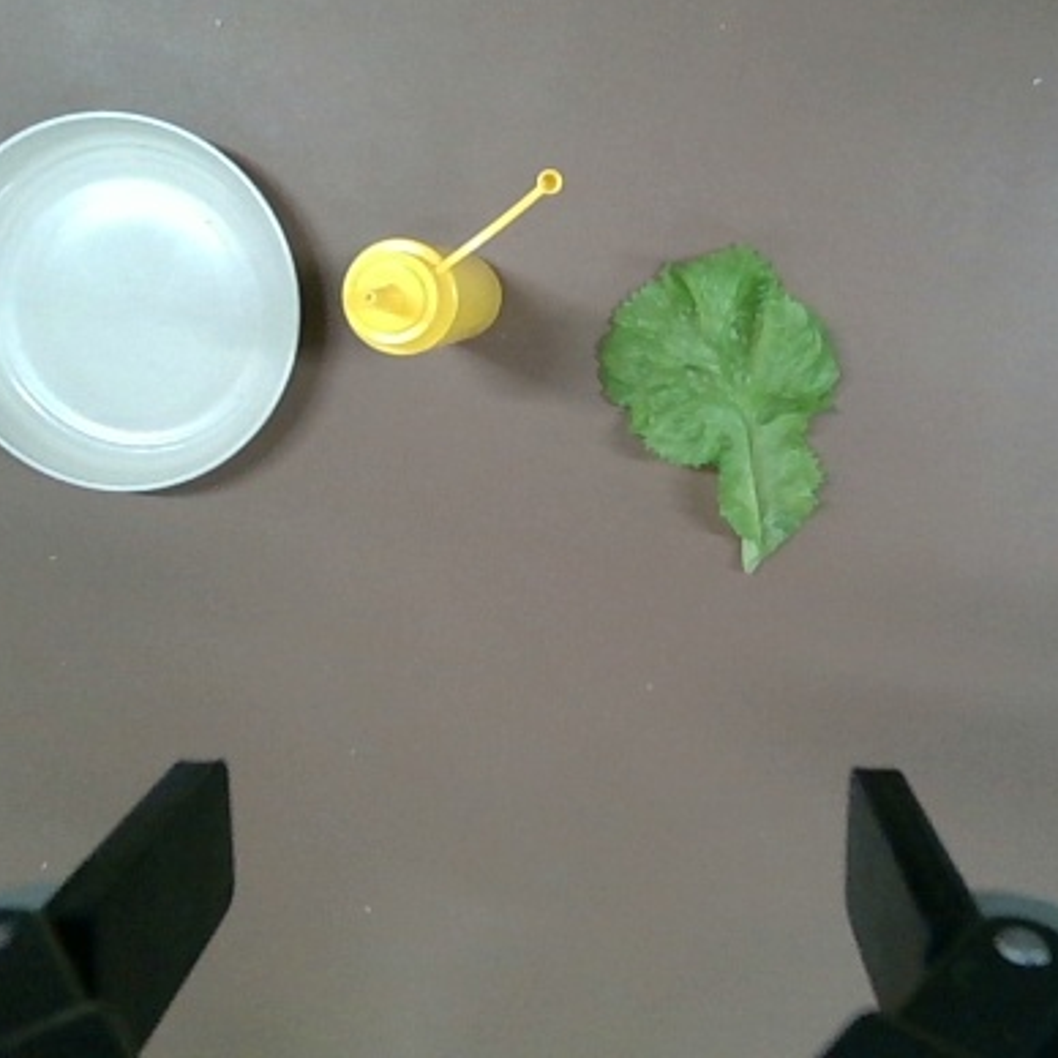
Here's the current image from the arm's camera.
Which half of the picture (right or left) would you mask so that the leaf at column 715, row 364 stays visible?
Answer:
left
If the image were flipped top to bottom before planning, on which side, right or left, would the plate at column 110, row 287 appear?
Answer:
left
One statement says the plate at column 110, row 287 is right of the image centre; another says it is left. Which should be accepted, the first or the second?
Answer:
the second
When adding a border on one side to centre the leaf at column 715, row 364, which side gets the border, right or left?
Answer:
right
